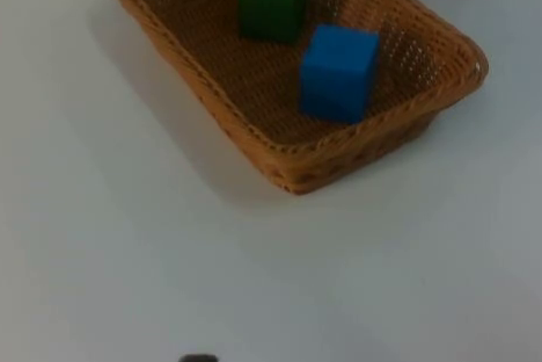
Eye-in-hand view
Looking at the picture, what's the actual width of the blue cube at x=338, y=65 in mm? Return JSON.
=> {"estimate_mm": 56}
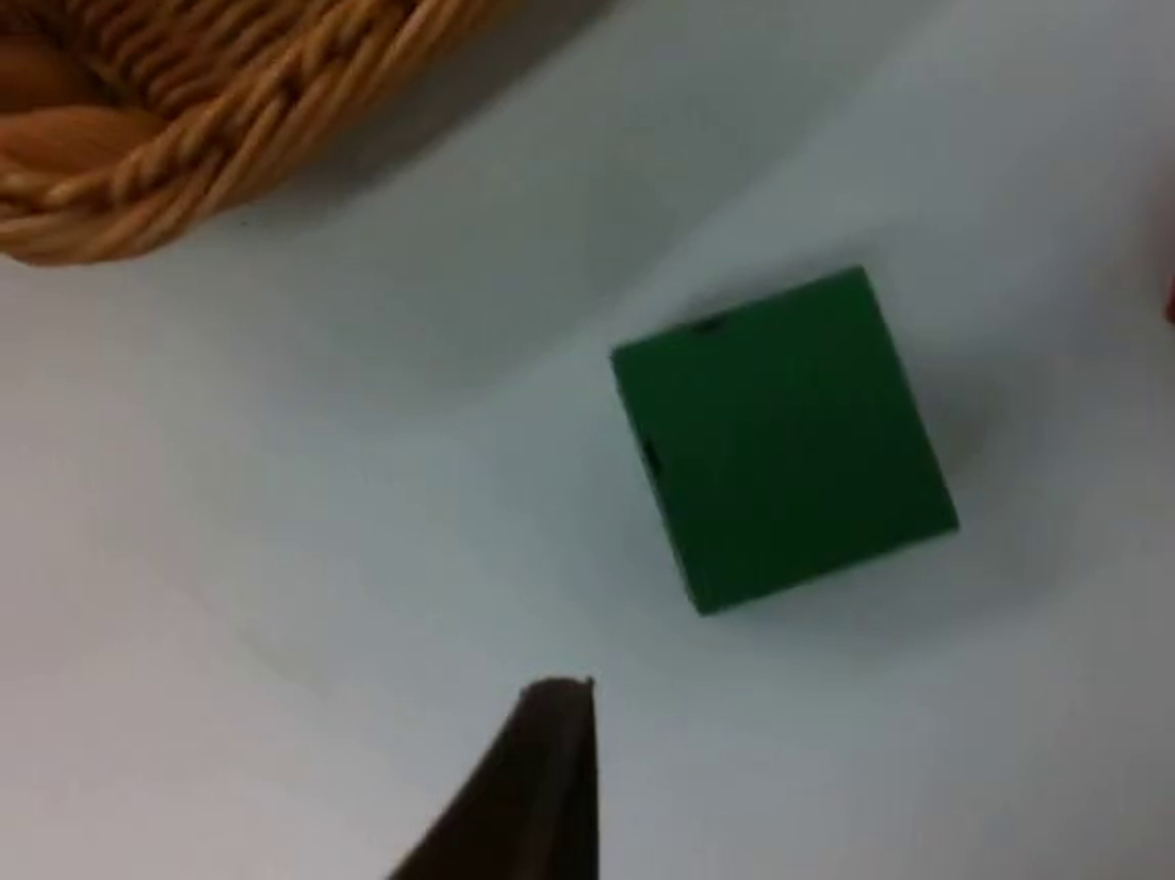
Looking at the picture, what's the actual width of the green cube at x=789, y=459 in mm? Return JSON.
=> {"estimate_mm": 49}
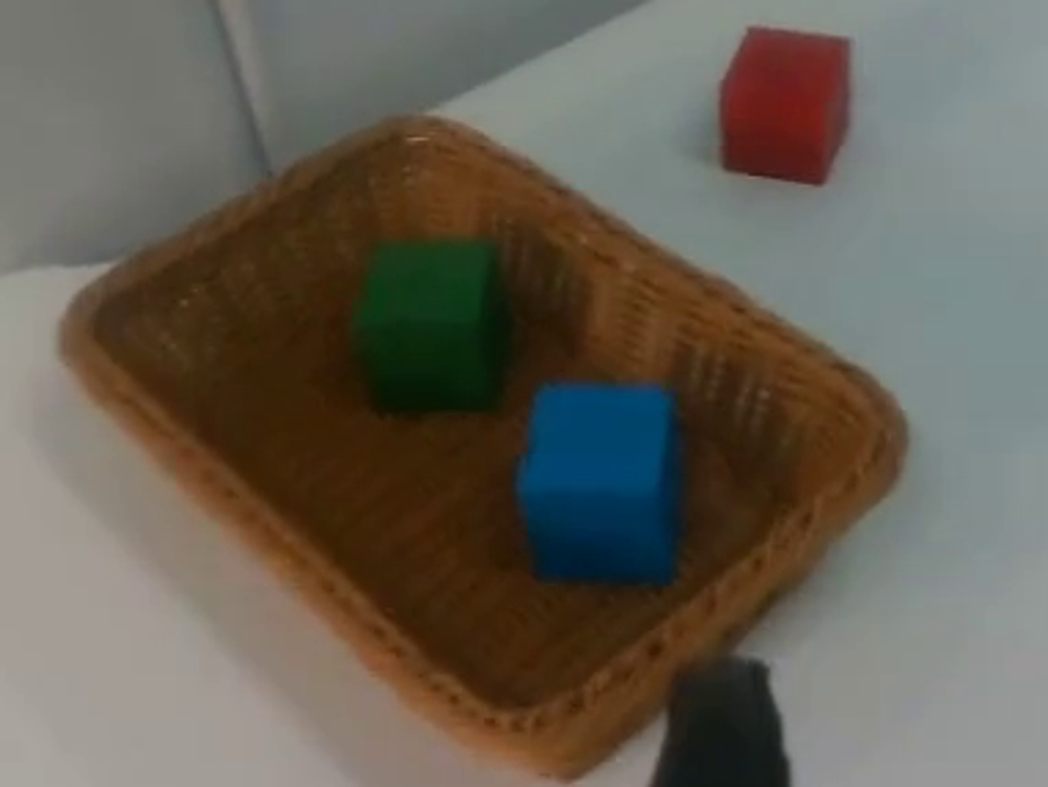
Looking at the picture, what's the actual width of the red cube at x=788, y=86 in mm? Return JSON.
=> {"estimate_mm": 59}
